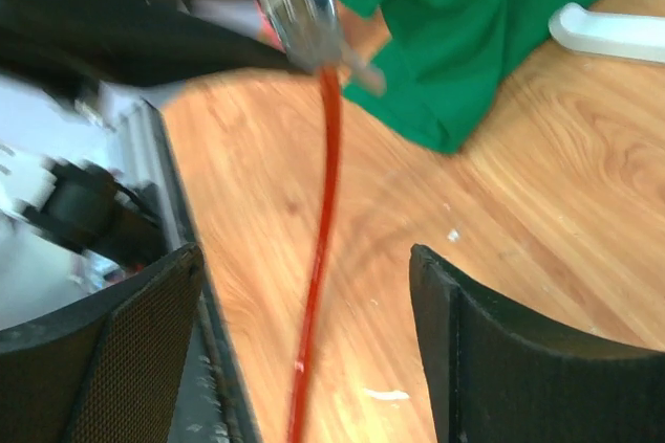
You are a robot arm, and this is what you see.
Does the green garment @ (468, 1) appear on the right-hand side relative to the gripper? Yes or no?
yes
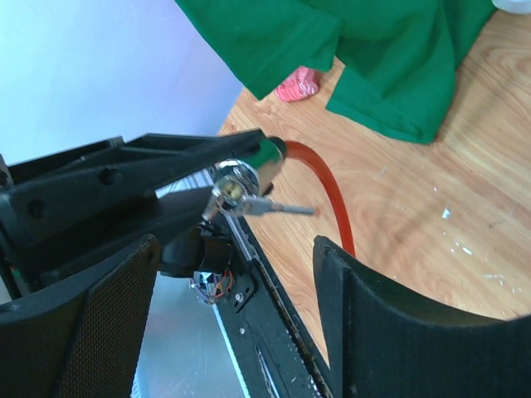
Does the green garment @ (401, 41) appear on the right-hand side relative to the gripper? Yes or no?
yes
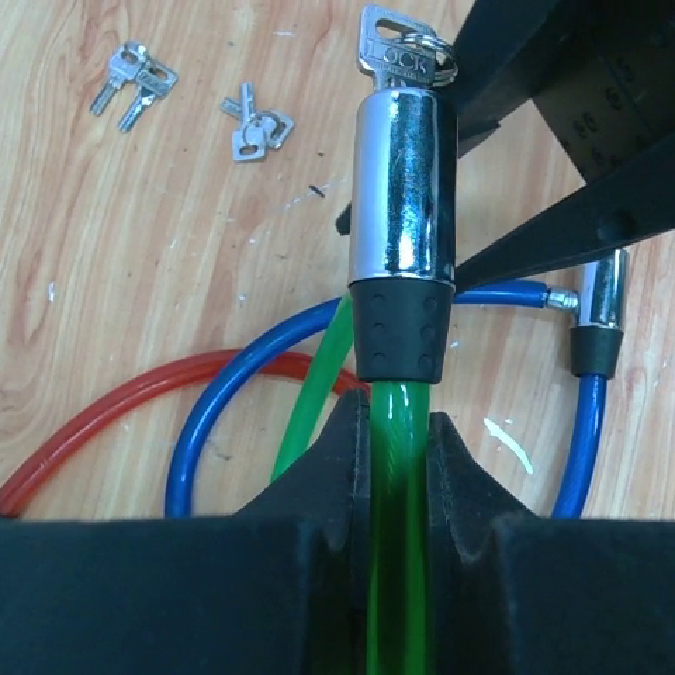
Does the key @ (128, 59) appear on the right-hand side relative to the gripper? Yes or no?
no
